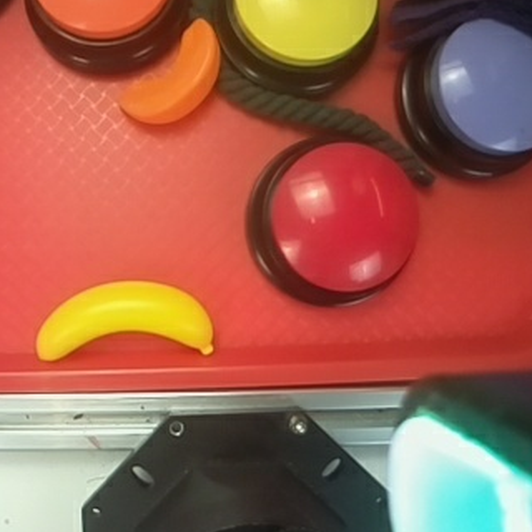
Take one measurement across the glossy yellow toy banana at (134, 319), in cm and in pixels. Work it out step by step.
Real size ≈ 8.2 cm
Endpoints: (44, 323), (208, 316)
Apparent size = sqrt((208 - 44)^2 + (323 - 316)^2) = 164 px
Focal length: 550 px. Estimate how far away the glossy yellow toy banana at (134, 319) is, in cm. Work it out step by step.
Depth = focal length * real size / apparent size = 550 * 8.2 / 164 = 27.5 cm
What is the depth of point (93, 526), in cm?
27.0
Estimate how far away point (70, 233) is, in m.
0.286
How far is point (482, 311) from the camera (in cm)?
29.2
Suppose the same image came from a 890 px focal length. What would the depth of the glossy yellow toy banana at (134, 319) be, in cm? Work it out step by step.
Depth = focal length * real size / apparent size = 890 * 8.2 / 164 = 44.5 cm
